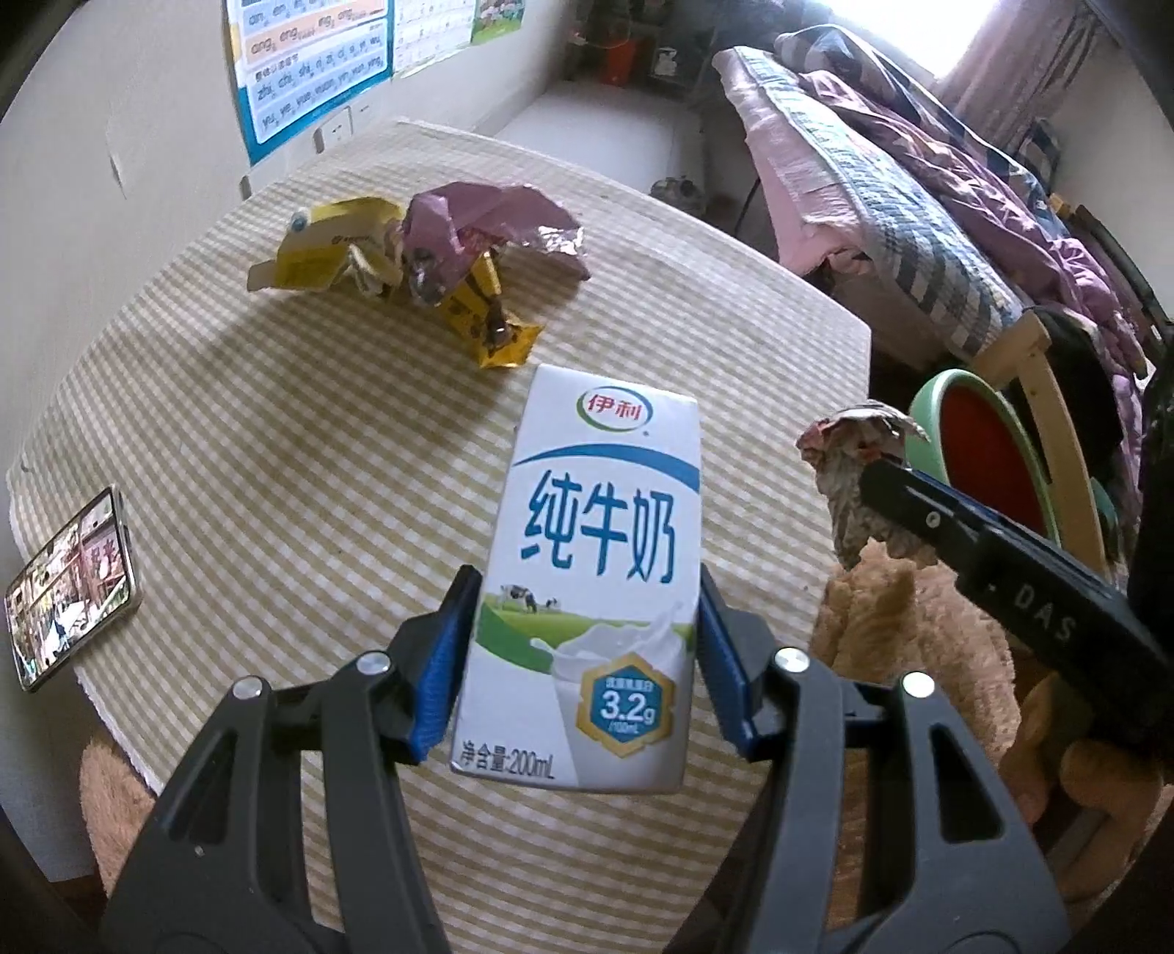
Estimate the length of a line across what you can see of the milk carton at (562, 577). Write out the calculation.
True size: about 5.0 cm
Opposite edges: (487, 567), (697, 597)
Size in the image = sqrt((697 - 487)^2 + (597 - 567)^2) = 212 px
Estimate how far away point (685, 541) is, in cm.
11.0
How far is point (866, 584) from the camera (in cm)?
19.1
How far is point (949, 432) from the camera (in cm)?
34.0
